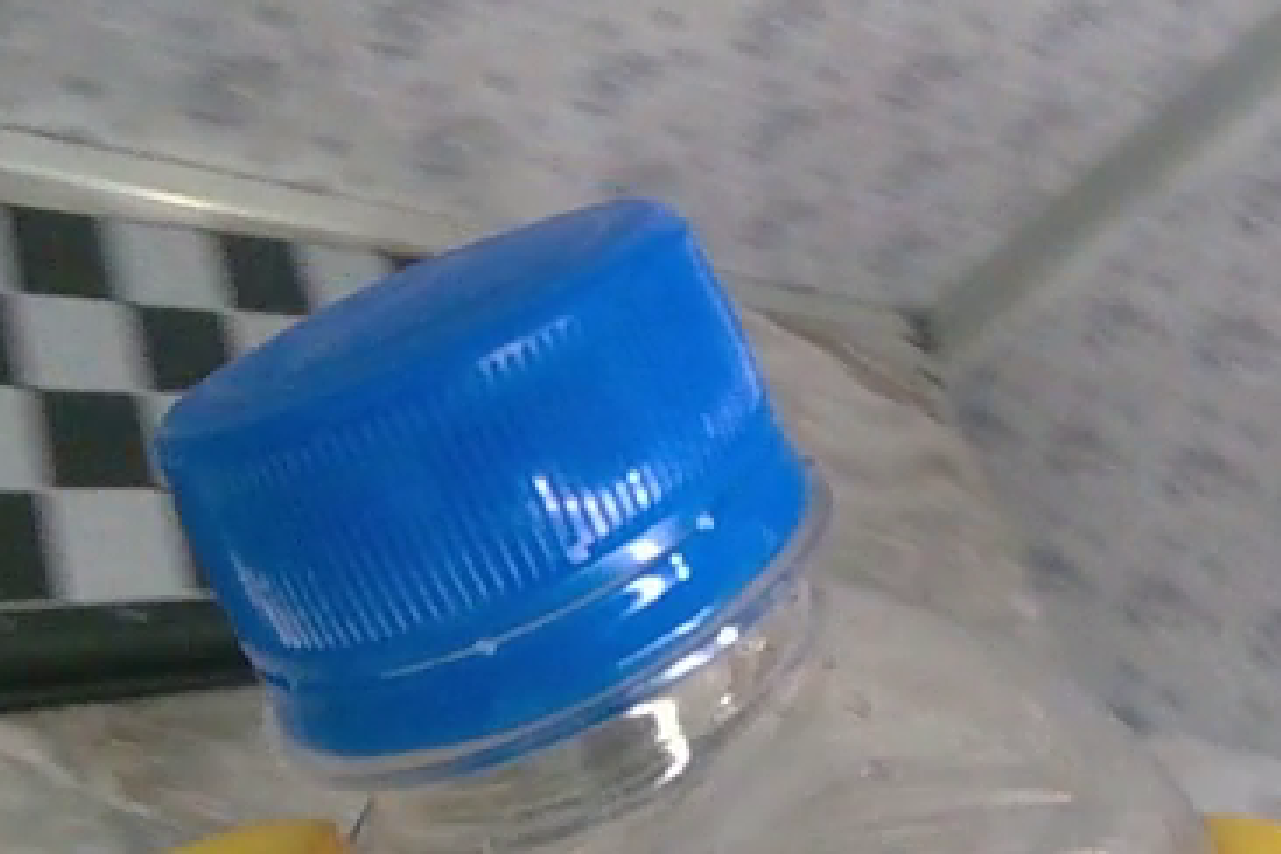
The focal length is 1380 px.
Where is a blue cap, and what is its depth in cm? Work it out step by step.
Position in the image: (484, 488)
Edges: (237, 622), (754, 364)
Size in the image = sqrt((754 - 237)**2 + (622 - 364)**2) = 578 px
Actual size ~ 3.4 cm
Distance from the camera = focal length * actual size / size in the image = 1380 * 3.4 / 578 = 8.1 cm
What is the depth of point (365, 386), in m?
0.07
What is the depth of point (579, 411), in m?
0.07
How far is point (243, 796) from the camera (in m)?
0.47
